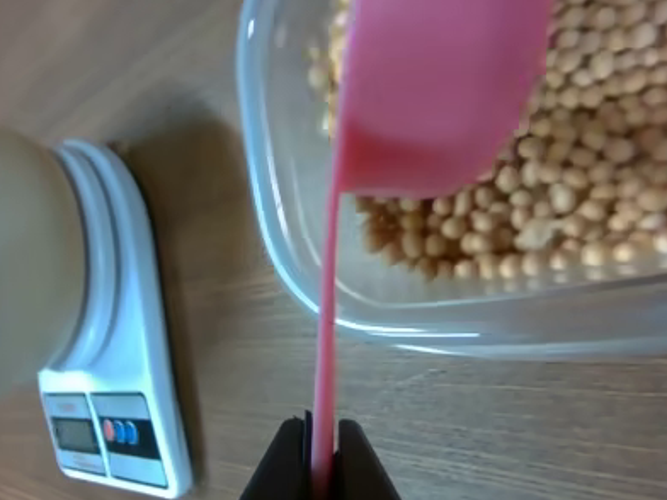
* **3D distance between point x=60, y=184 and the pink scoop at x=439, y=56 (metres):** 0.250
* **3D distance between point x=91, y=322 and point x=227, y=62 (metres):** 0.157
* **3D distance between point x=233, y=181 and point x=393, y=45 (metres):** 0.184
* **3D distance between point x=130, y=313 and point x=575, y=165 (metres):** 0.243
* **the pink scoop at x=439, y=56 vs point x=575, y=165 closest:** pink scoop at x=439, y=56
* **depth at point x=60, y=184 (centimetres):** 28.9
